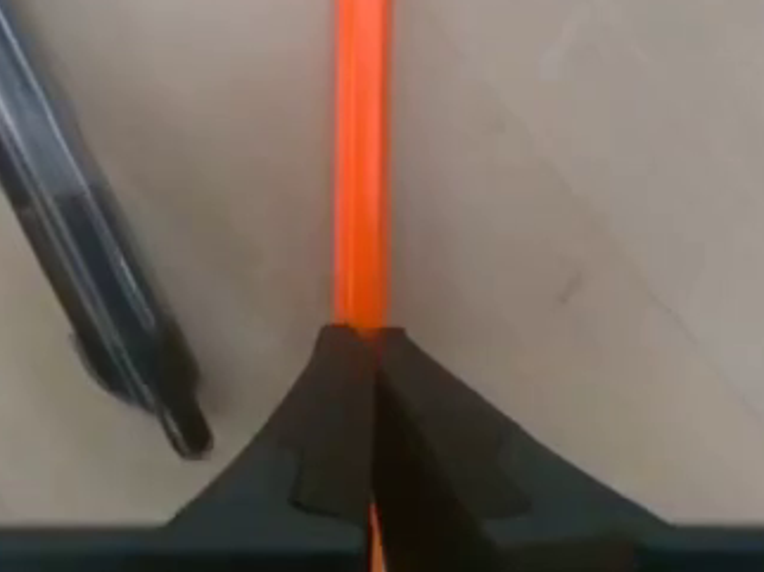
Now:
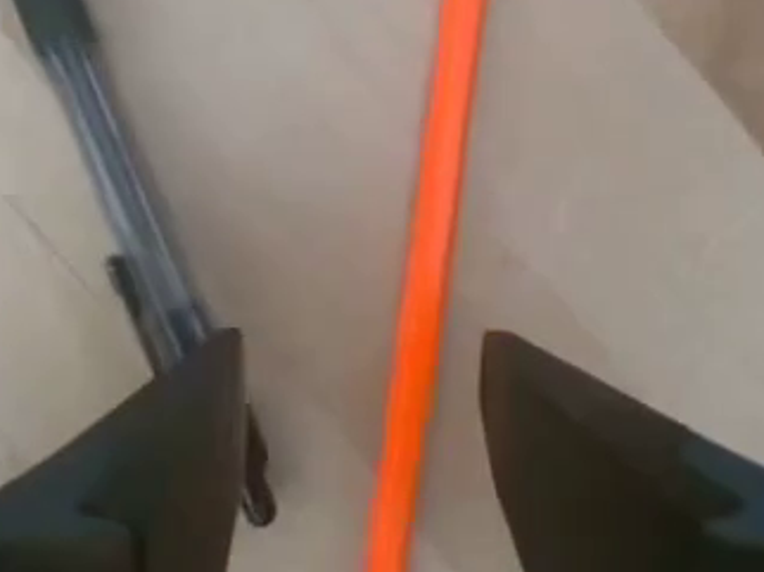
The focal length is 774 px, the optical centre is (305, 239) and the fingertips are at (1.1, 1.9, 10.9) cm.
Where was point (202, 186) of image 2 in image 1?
[96, 26]
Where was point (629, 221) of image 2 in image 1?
[637, 66]
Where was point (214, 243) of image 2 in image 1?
[117, 104]
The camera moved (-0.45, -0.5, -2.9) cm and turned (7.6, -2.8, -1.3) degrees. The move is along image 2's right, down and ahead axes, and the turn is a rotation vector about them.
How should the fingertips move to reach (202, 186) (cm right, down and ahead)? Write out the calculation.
In image 1: (96, 26)
Lens distortion: small
With the camera's turn undone = (96, 26) rotated by (-7.6, 2.8, 1.3) degrees = (145, 131)
Shift in x = 145 - 202 = -57 px
Pixels from centre = 145 - 305 = -160 px
Depth = (focal length * move right - pixels from centre * move ahead) / shift = (774 * (-0.45) - (-160) * (-2.9)) / (-57) = (-348.3 - 464) / (-57) = -812.3 / (-57) = 14.3 cm
Right of the camera = (x - centre x) * depth / focal length = (202 - 305) * 14.3 / 774 = -1.9 cm
Down from the camera = (y - centre y) * depth / focal length = (186 - 239) * 14.3 / 774 = -1.0 cm
Offset = (right, down, depth) - fingertips = (-1.9, -1.0, 14.3) - (1.1, 1.9, 10.9) = (-3.0, -2.9, 3.4) cm
Would closing now pinch that exact spot? no
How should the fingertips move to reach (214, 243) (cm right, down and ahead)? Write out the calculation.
In image 1: (117, 104)
Lens distortion: small
With the camera's turn undone = (117, 104) rotated by (-7.6, 2.8, 1.3) degrees = (161, 205)
Shift in x = 161 - 214 = -53 px
Pixels from centre = 161 - 305 = -144 px
Depth = (focal length * move right - pixels from centre * move ahead) / shift = (774 * (-0.45) - (-144) * (-2.9)) / (-53) = (-348.3 - 417.6) / (-53) = -765.9 / (-53) = 14.5 cm
Right of the camera = (x - centre x) * depth / focal length = (214 - 305) * 14.5 / 774 = -1.7 cm
Down from the camera = (y - centre y) * depth / focal length = (243 - 239) * 14.5 / 774 = 0.1 cm
Offset = (right, down, depth) - fingertips = (-1.7, 0.1, 14.5) - (1.1, 1.9, 10.9) = (-2.8, -1.8, 3.6) cm
Would closing now pinch that exact spot? no
